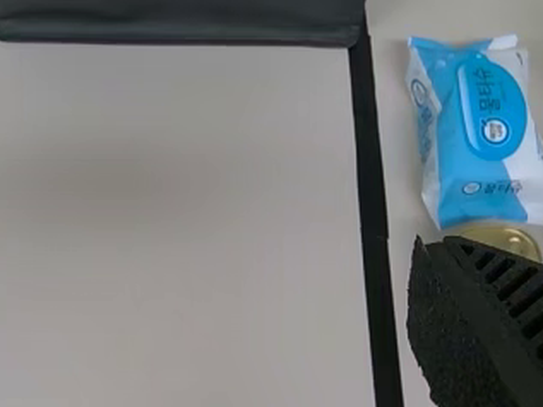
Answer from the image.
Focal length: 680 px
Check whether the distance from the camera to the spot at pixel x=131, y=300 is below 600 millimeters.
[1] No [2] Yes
2
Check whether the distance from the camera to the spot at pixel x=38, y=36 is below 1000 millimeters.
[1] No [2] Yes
2
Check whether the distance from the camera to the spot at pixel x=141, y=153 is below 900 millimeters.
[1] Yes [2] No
1
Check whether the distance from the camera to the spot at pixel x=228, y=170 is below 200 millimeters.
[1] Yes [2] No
2
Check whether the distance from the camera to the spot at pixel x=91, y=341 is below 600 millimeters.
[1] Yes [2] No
1
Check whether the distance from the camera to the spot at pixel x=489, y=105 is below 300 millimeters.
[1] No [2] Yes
1
